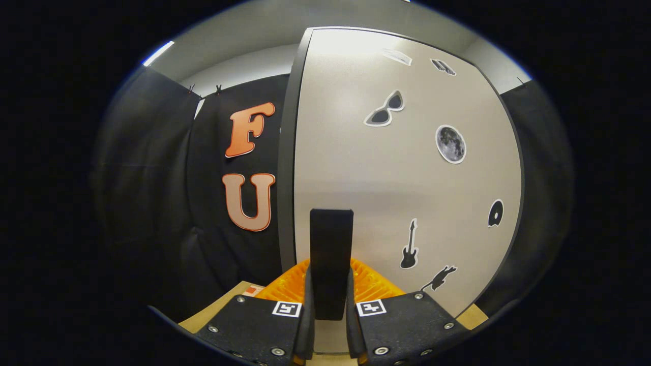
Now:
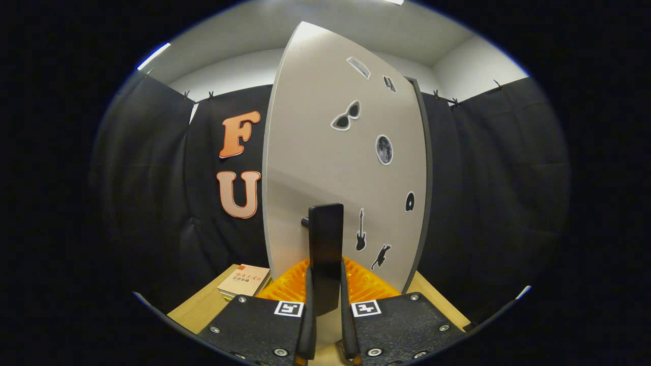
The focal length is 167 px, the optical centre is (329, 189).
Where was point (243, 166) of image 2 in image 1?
[254, 168]
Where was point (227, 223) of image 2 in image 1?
[235, 235]
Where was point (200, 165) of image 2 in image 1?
[204, 166]
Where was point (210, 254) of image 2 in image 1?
[216, 268]
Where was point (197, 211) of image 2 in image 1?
[200, 220]
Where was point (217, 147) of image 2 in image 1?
[223, 145]
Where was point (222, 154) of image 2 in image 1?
[228, 153]
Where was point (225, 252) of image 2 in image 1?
[233, 265]
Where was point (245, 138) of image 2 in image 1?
[256, 133]
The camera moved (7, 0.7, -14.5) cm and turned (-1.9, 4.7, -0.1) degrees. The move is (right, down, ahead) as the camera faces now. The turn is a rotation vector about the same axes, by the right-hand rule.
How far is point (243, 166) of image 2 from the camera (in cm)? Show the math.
In image 1: (254, 168)
Lens distortion: too large to triangulate
Estimated depth: about 74.1 cm
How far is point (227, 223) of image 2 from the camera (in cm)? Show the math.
In image 1: (235, 235)
Lens distortion: too large to triangulate
Estimated depth: about 76.0 cm
